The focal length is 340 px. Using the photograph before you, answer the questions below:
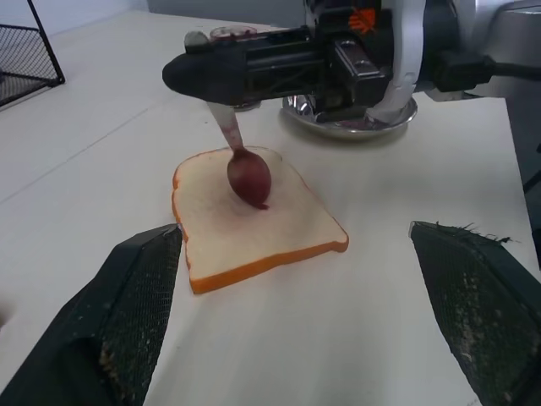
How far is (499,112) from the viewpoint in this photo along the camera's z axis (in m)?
0.393

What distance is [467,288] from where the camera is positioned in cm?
7.4

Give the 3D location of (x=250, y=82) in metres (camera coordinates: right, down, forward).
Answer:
(-0.010, -0.057, 0.154)

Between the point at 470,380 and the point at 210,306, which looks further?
the point at 210,306

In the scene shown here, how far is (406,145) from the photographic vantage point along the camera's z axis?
33.4 cm

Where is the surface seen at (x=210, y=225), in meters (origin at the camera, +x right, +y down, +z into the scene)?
(-0.042, 0.014, 0.233)

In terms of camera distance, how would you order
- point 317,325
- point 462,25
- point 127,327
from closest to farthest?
point 127,327 → point 462,25 → point 317,325

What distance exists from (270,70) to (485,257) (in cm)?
11.8

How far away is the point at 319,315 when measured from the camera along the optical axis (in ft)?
0.622

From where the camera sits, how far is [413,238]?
0.103 meters

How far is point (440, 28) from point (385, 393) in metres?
0.172

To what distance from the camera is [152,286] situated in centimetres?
7.8

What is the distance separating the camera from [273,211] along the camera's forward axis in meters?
0.242

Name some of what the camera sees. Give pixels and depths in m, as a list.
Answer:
- bread slice (254, 220): 0.236 m
- spoon (241, 164): 0.221 m

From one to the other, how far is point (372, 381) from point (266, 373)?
52 mm

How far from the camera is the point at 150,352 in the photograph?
0.075 metres

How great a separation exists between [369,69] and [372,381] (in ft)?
0.479

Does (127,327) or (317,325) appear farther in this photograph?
(317,325)
